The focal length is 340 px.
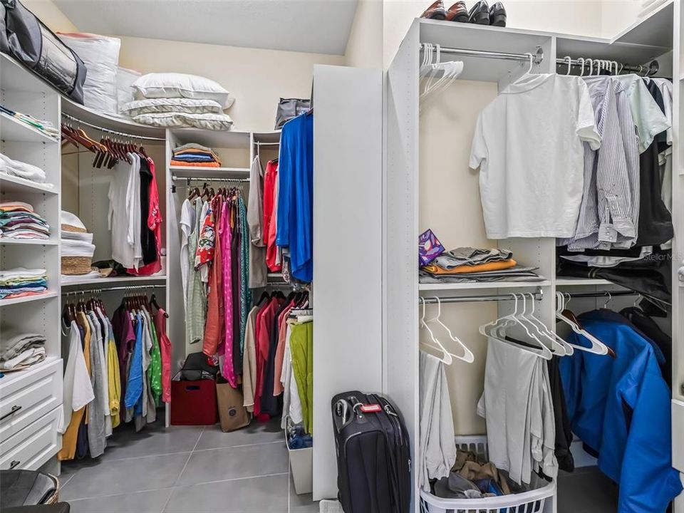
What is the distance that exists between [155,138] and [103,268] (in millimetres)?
1023

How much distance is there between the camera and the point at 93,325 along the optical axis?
2.04m

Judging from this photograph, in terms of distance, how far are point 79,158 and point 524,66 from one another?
2952mm

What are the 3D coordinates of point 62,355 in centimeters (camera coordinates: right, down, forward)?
(-167, 59, 205)

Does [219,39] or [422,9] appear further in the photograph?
[219,39]

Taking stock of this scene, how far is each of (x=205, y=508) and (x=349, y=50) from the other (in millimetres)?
3105

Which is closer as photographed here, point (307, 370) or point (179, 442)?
point (307, 370)

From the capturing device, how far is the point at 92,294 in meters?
2.44

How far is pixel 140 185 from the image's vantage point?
2.30 metres

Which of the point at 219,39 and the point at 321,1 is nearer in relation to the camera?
the point at 321,1

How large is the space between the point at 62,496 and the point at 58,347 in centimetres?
74

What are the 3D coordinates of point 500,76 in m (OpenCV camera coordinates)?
(0.76, -0.86, 1.64)

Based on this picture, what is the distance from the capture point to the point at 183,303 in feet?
8.84

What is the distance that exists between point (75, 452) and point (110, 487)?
363mm

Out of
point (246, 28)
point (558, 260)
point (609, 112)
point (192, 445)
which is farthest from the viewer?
point (246, 28)

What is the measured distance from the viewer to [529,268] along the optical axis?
142cm

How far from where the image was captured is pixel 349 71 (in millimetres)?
1585

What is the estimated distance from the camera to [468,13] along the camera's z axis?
1.46 m

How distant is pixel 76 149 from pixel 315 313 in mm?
2337

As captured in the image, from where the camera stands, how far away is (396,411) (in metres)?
1.49

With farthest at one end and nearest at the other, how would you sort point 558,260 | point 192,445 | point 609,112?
1. point 192,445
2. point 558,260
3. point 609,112

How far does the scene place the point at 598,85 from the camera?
1420mm

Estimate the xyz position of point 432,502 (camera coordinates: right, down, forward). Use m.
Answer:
(0.34, 0.93, 1.29)
